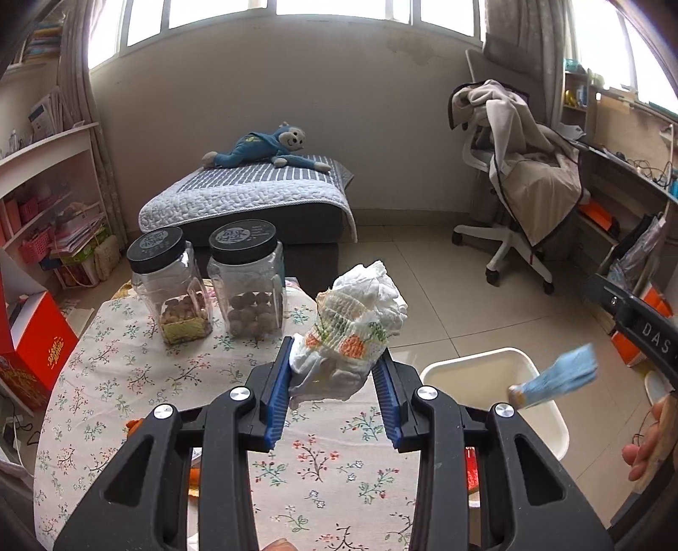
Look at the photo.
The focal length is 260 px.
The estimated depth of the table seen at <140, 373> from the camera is 11.9 in.
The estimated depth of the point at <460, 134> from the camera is 41.5 in.
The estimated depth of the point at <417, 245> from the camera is 45.7 in.
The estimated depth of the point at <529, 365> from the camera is 13.0 in.
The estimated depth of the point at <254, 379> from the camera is 3.4 in.
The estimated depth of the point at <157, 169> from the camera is 37.9 in.
